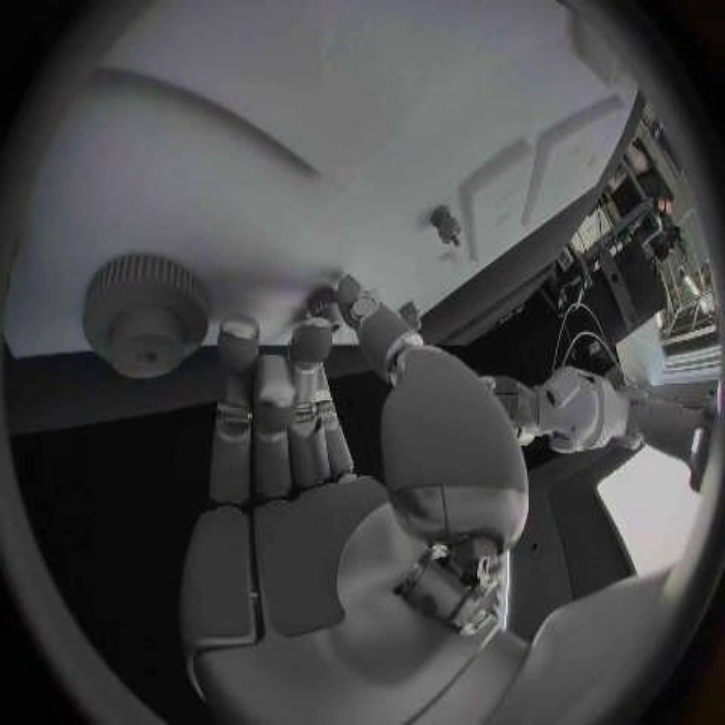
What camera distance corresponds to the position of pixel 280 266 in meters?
0.094

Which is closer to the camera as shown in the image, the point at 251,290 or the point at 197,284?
the point at 197,284

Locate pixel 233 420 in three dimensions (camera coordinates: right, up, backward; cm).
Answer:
(-5.5, -2.1, -7.9)

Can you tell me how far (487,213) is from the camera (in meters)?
0.113

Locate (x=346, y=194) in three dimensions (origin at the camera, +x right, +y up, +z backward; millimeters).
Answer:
(-4, 56, -75)

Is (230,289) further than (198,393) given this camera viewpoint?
No

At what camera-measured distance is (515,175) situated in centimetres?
8.4

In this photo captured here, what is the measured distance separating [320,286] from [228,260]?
0.060 m

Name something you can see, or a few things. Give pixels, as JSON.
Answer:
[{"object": "round toothed gear", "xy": [147, 310]}, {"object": "board", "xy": [379, 107]}]

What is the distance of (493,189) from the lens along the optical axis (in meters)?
0.091

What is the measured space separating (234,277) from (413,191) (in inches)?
3.67

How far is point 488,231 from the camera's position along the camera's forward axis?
0.137 metres

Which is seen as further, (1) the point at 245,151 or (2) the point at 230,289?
(2) the point at 230,289

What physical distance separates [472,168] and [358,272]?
8.6 centimetres

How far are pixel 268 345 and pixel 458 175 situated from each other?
0.158 meters

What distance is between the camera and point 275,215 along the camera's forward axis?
0.069m

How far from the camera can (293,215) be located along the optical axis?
0.073 m

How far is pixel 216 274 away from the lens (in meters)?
0.076
